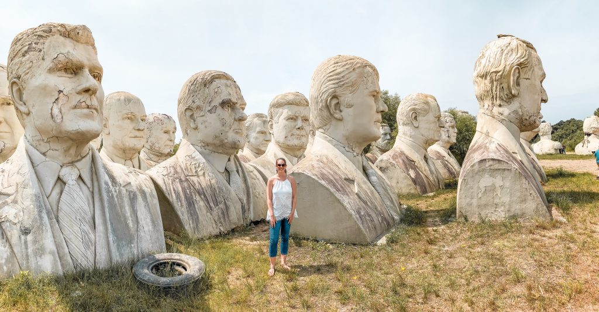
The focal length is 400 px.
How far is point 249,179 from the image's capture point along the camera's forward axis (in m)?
6.81

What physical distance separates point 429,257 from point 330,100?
2.51 m

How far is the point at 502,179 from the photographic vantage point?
5.45 meters

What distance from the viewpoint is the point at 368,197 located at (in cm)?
545

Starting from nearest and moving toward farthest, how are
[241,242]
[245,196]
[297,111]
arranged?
[241,242] → [245,196] → [297,111]

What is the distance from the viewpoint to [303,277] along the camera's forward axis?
410 cm

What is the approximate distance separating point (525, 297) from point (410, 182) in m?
6.36

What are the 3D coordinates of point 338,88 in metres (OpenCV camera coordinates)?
(0.55, -0.95, 5.61)

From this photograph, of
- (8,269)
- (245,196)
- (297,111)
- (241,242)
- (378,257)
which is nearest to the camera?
(8,269)

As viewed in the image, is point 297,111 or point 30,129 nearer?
point 30,129

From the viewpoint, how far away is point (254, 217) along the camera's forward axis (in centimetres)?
668

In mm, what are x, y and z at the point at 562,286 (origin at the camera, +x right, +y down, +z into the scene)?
(2320, 1149, 3516)

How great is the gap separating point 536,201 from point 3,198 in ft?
19.9

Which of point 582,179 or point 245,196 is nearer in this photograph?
point 245,196

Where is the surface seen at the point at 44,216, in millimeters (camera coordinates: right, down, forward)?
(-2224, 529, 3479)

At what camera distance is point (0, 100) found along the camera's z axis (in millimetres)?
5371

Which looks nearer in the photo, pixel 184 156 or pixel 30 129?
pixel 30 129

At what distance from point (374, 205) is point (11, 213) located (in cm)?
405

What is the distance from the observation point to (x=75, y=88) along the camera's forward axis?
145 inches

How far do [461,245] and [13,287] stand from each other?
4565 mm

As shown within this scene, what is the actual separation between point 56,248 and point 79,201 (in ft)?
1.48

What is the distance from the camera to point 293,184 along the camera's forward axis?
4.27 m

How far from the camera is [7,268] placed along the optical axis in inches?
130
